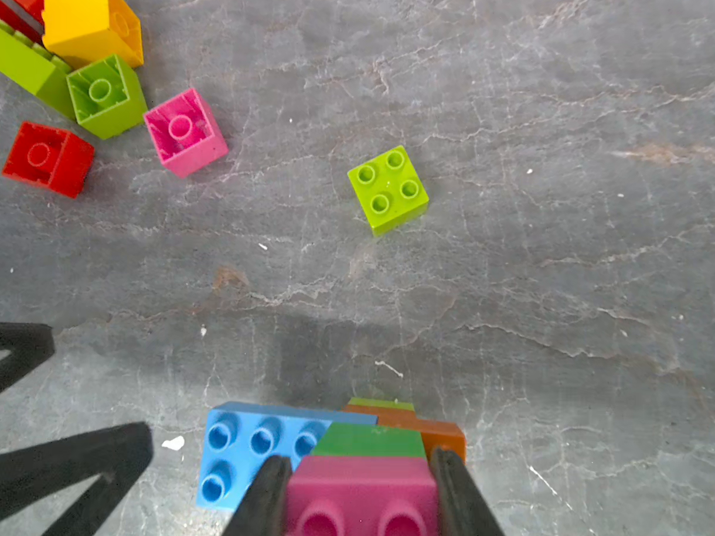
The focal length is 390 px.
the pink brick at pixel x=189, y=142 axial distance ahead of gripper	0.15 m
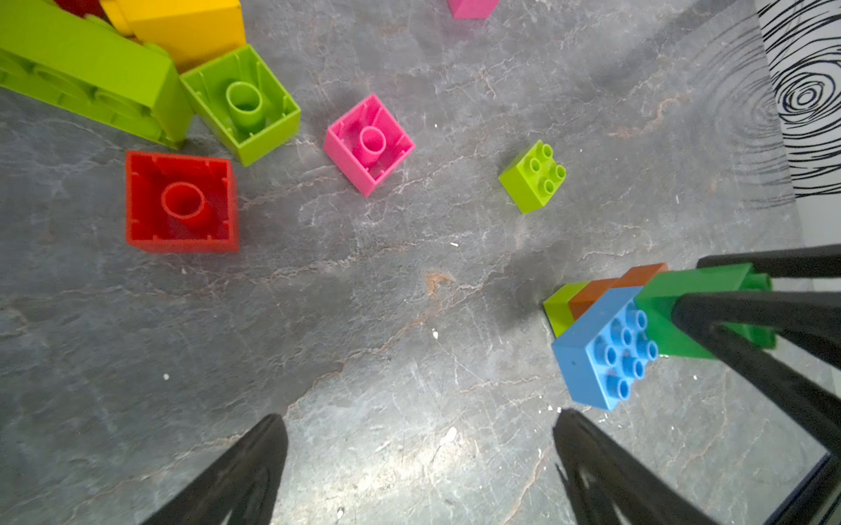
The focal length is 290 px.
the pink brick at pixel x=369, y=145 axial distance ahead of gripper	0.10 m
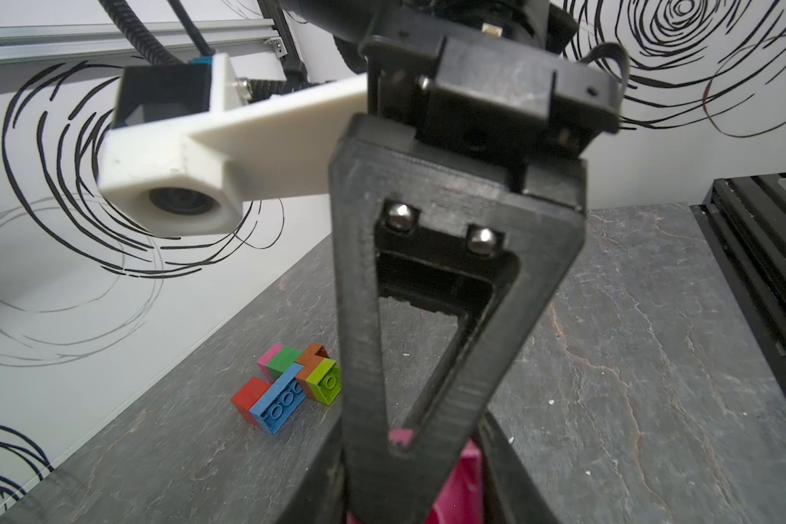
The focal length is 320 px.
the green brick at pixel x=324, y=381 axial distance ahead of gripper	0.19 m
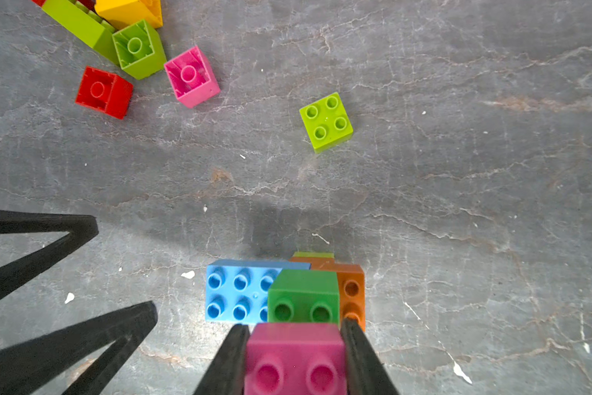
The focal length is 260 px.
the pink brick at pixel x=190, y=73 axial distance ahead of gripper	0.17 m
